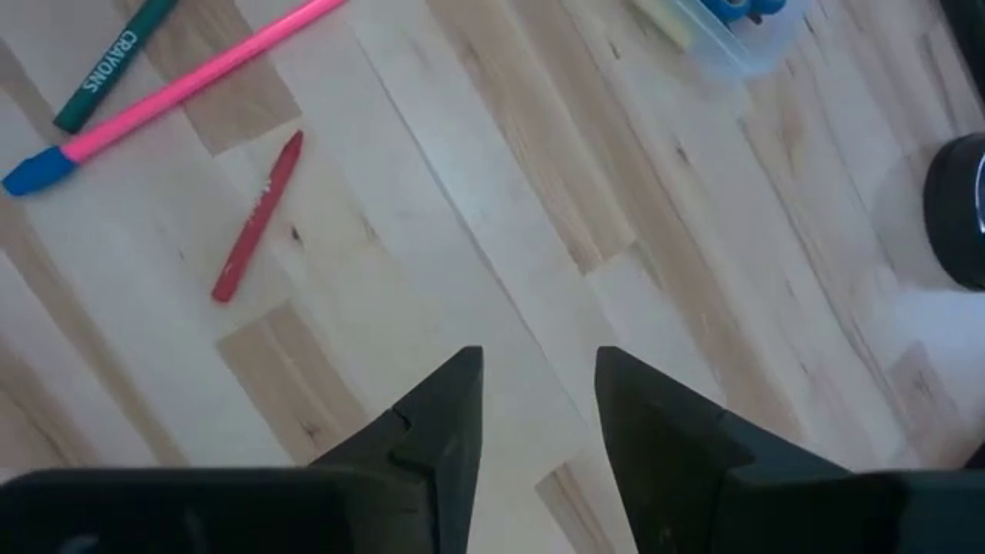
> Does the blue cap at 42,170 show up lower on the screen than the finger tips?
No.
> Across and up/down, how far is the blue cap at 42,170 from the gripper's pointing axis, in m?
You'd move 0.195 m left and 0.027 m up.
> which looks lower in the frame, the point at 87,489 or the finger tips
The point at 87,489 is lower in the frame.
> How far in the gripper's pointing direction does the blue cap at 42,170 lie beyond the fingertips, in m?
Estimated 0.109 m.
